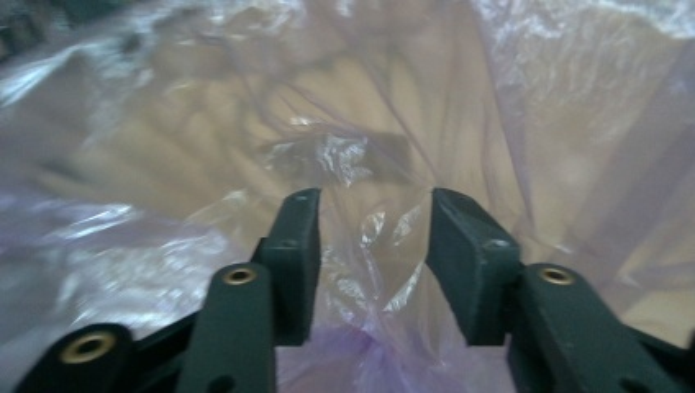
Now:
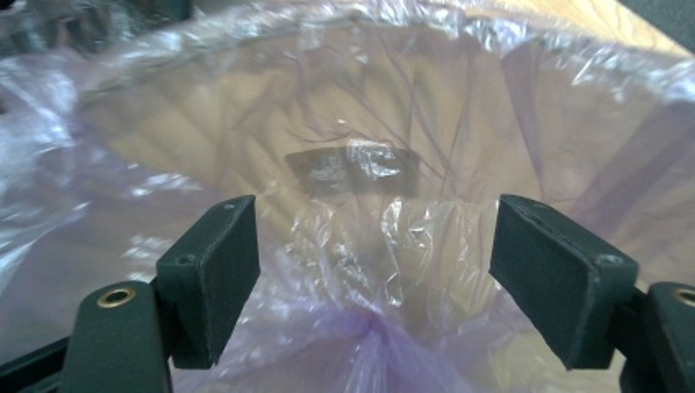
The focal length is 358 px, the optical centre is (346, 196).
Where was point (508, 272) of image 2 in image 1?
on the gripper
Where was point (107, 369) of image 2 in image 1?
on the gripper
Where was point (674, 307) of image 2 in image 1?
on the gripper
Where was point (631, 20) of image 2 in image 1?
out of view
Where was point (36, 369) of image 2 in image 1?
on the gripper
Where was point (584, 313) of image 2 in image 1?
on the gripper
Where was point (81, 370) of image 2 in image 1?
on the gripper
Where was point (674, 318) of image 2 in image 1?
on the gripper
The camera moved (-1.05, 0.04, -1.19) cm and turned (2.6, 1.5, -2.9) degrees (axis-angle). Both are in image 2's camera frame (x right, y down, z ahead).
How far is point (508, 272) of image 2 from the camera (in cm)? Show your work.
In image 1: it moves with the camera, so can't triangulate
Depth ≈ 9.7 cm
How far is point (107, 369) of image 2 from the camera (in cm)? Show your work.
In image 1: it moves with the camera, so can't triangulate
Depth ≈ 4.8 cm
